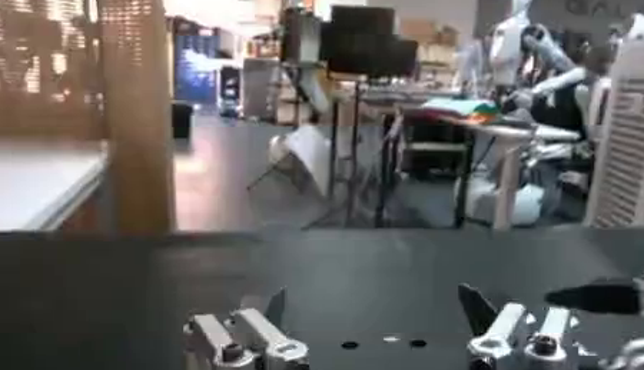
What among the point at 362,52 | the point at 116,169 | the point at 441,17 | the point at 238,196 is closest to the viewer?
the point at 116,169

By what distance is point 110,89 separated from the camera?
1132mm

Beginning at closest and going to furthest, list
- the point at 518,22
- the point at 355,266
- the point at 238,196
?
the point at 355,266 < the point at 518,22 < the point at 238,196

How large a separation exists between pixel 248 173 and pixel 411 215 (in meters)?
1.505

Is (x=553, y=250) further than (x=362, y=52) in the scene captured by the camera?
No

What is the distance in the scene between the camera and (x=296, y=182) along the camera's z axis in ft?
12.652

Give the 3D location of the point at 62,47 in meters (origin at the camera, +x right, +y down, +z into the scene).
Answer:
(-0.607, -0.322, 1.141)

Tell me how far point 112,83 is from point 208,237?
0.677 metres

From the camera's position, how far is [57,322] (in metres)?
0.431

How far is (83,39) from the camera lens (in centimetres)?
113.1

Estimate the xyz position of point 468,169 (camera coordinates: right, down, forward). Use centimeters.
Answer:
(83.5, -8.9, 263.7)

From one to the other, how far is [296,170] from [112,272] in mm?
3381

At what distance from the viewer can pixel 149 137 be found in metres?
1.067

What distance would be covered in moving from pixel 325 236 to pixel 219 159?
398.8 cm

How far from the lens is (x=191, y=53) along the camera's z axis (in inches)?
269.14

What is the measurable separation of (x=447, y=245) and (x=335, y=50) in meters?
1.892

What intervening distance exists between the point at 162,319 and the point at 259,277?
0.116 metres

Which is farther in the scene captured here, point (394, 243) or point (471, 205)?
point (471, 205)

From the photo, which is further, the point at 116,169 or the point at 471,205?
the point at 471,205

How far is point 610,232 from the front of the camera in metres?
0.725

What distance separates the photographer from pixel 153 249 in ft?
1.910

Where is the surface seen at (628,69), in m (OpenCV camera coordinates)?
(0.995, -0.376, 1.461)

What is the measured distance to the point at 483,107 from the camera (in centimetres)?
199.2
